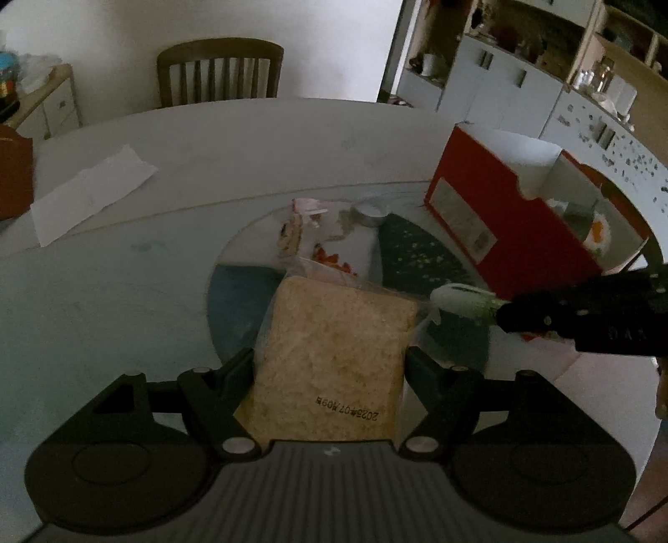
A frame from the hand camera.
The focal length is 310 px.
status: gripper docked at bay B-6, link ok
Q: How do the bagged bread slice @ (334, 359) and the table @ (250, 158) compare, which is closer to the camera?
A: The bagged bread slice
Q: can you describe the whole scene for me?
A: a black gripper is working over a large pale round table with a few packets and other small items on it, and another dark gripper comes in from the right. a wooden chair stands on the far side of the table. white cabinets and cluttered shelves line the back right of the room.
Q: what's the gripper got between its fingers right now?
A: it has a flat, tan, bread-like slice in a clear plastic bag between its fingers.
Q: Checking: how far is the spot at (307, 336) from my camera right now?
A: 146mm
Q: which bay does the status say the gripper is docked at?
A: it's docked at bay B-6.
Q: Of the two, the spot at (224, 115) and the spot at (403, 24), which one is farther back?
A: The spot at (403, 24)
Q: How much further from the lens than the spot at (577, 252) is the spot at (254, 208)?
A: 111mm
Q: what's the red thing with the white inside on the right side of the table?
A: it's an open cardboard box with a pale label on its side.
